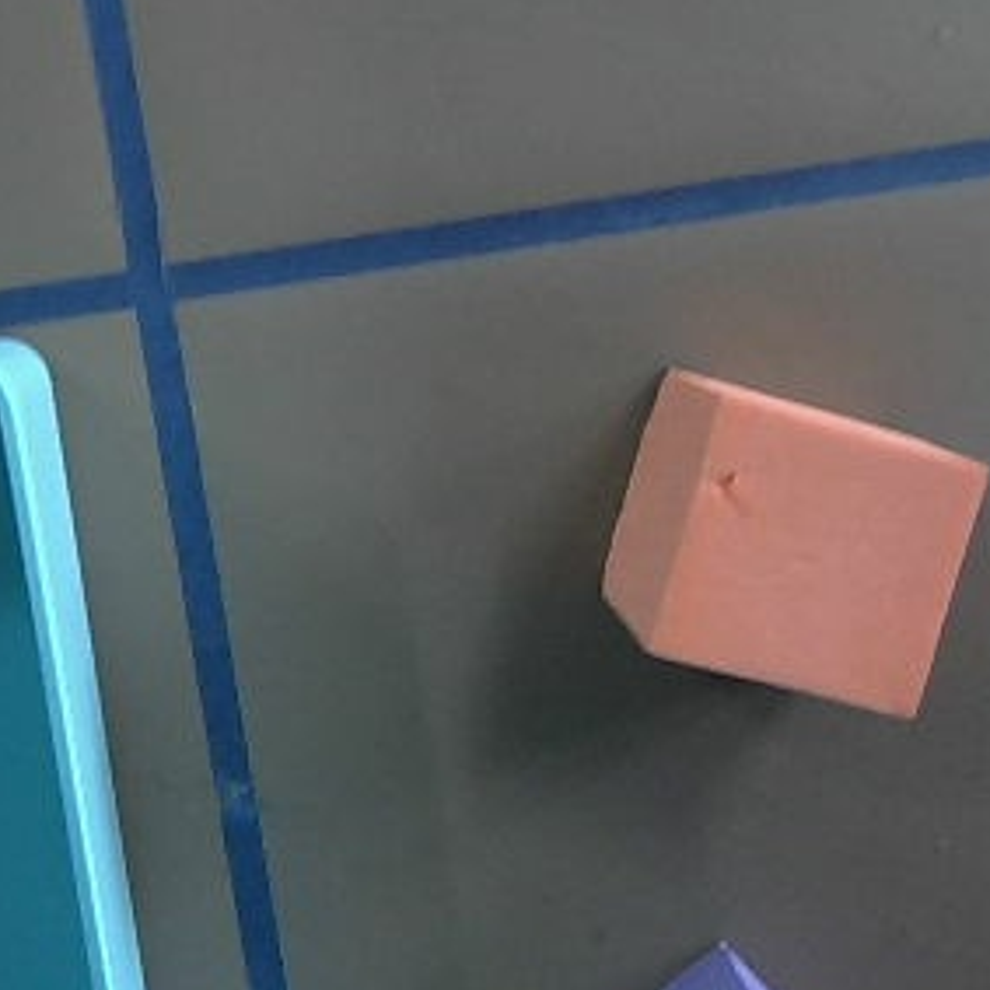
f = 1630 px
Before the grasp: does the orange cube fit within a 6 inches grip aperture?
yes
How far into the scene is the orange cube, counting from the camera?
14.3 inches
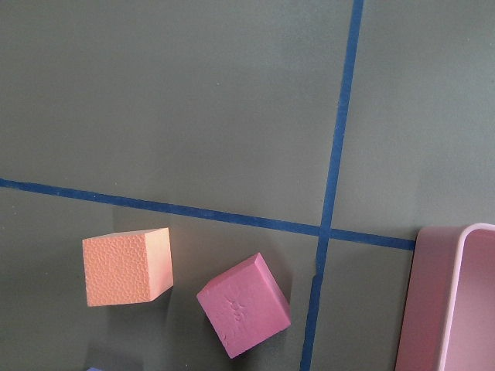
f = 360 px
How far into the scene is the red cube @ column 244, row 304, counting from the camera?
12.1 inches
